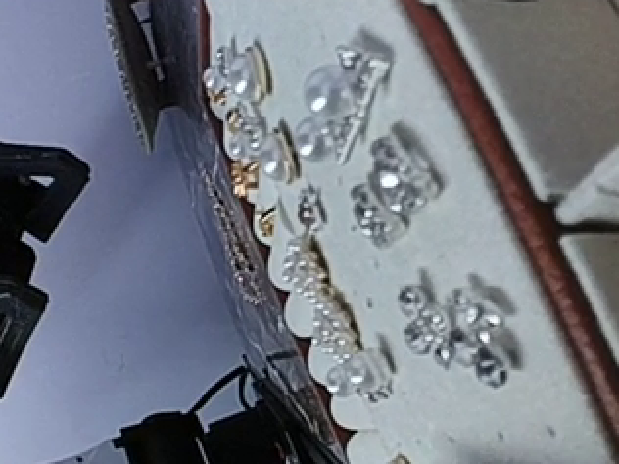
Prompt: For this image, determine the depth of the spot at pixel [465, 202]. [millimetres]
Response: It's roughly 64mm from the lens.

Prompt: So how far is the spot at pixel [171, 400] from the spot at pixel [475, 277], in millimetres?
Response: My estimate is 792mm.

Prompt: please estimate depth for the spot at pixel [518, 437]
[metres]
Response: About 0.070m.

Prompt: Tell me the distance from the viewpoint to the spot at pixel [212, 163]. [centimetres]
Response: I'd say 45.3cm.

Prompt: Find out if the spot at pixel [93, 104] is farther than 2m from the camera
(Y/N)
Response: N

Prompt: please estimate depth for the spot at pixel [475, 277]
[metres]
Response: 0.067m.

